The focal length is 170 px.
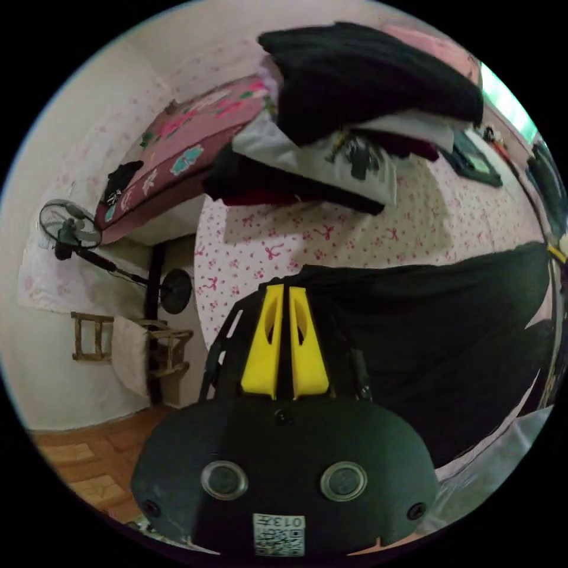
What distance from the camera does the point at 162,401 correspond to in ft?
4.244

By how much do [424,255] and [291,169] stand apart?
0.277m

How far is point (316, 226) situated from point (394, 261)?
0.158m

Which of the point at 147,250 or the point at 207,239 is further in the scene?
the point at 147,250

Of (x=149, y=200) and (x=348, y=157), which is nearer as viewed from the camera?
(x=348, y=157)

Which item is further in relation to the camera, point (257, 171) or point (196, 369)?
point (196, 369)

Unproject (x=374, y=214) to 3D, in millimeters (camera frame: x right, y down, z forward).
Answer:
(154, -131, 257)

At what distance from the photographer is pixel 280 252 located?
0.998 ft

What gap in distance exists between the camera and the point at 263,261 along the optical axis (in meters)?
0.308

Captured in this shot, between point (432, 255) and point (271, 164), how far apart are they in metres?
0.325

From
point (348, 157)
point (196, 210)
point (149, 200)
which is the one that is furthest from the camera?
point (196, 210)

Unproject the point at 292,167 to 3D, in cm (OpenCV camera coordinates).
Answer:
(0.7, -17.2, 20.3)

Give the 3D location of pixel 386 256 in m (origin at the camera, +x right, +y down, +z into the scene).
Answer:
(0.175, -0.056, 0.263)

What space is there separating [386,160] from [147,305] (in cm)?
200.2

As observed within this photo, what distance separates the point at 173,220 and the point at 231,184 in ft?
3.569

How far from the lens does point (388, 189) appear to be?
21.3 centimetres

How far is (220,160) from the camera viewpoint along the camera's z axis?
0.711 ft

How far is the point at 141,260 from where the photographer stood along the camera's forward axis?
4.215 ft

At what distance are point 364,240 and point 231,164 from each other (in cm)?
25.8

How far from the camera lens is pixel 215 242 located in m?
0.341

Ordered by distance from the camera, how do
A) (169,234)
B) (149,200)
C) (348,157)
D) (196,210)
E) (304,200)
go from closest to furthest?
(348,157)
(304,200)
(149,200)
(196,210)
(169,234)

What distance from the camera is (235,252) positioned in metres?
0.325

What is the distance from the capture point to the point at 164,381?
132.3 centimetres
